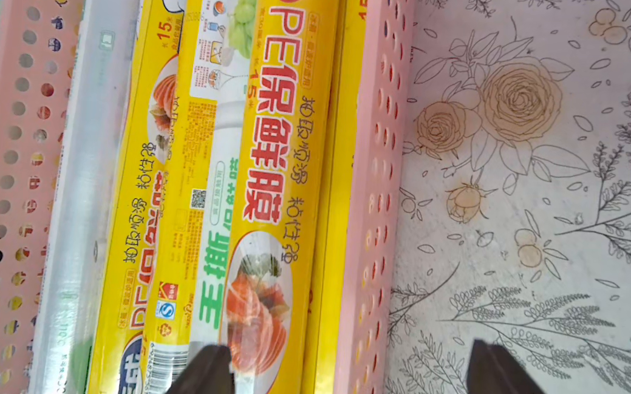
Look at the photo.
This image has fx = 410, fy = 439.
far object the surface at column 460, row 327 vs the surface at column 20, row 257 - The surface at column 20, row 257
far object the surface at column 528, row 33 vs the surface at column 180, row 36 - The surface at column 180, row 36
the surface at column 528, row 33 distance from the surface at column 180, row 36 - 214mm
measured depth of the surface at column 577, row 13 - 187mm
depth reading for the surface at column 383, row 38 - 178mm
